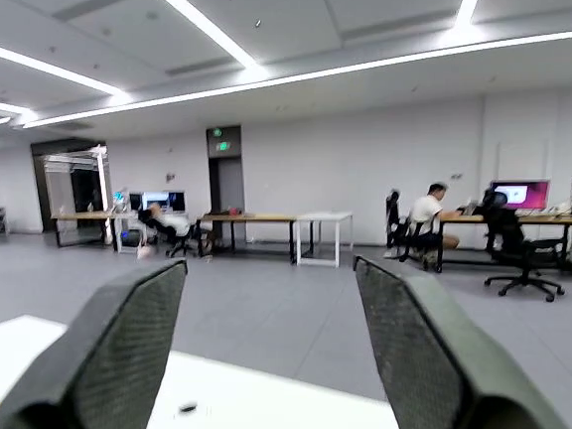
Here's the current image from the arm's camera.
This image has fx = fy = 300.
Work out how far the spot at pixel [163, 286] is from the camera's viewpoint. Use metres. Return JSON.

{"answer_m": 0.081}

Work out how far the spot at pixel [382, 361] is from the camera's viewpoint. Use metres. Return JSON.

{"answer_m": 0.079}

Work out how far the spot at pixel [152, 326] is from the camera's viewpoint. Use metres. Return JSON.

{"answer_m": 0.075}

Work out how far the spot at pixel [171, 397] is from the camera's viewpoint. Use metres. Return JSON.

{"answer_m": 0.430}

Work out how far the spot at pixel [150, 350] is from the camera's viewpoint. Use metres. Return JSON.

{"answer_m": 0.074}

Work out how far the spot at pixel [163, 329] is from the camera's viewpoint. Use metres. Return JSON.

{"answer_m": 0.081}

